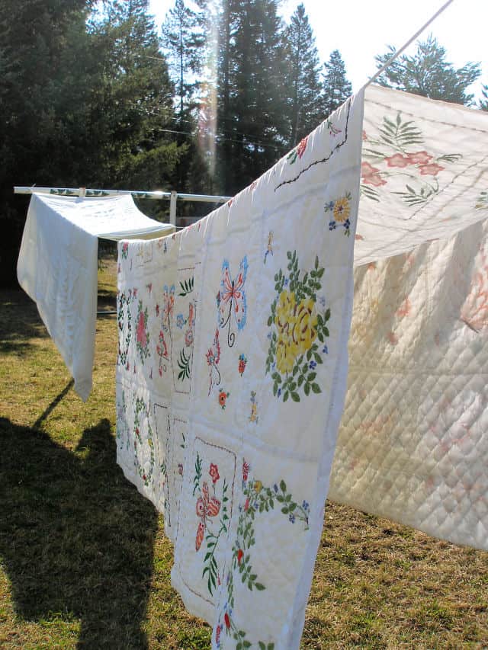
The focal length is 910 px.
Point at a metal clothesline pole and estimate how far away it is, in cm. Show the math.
Pixel: (120, 193)
Opposite edges: (14, 188), (227, 200)
Apparent size = √((227 − 14)² + (200 − 188)²) = 213 px
Actual size ≈ 115.4 cm
Depth = focal length × actual size / apparent size = 910 × 115.4 / 213 = 493.0 cm
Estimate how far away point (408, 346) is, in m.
2.676
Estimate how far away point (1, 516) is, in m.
3.527
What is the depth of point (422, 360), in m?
2.650
